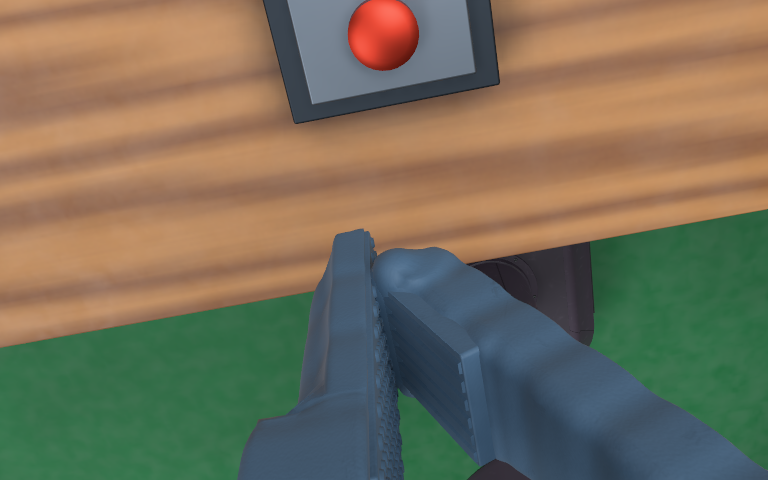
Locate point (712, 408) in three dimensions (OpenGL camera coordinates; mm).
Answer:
(819, -420, -1811)

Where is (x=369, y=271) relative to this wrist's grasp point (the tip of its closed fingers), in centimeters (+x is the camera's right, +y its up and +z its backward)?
(-0.3, 0.4, 2.8)

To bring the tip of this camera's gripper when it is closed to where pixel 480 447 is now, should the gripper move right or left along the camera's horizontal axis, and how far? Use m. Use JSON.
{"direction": "right", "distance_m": 0.021}

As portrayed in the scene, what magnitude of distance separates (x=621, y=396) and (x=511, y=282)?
1.188 m

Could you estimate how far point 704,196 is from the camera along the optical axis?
1.838ft

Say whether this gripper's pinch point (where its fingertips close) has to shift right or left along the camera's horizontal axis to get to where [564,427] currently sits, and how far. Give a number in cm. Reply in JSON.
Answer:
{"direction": "right", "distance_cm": 3.1}

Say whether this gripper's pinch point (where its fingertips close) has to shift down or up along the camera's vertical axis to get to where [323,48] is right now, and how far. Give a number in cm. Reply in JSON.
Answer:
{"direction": "up", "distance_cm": 13.3}

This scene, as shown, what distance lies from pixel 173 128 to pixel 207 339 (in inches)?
47.84

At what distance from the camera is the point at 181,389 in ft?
5.681

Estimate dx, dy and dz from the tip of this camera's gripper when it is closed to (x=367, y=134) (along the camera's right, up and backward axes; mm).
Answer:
(-12, 89, -326)

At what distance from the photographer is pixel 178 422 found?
1.777 meters

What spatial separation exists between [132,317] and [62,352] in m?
1.221

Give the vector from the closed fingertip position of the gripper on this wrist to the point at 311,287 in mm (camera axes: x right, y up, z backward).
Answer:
(-58, -27, -382)

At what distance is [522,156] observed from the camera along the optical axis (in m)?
0.541

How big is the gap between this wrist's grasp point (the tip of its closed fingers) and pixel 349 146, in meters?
0.340

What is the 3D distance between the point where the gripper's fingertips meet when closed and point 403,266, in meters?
0.035

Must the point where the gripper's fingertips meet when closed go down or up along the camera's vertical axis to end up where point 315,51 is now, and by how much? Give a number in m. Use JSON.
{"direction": "up", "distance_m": 0.131}

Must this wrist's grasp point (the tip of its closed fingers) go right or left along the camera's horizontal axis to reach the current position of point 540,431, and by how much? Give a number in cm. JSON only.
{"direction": "right", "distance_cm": 2.9}

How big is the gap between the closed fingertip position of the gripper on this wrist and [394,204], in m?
0.354

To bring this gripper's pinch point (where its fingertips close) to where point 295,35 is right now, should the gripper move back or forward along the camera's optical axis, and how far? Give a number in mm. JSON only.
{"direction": "forward", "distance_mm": 251}
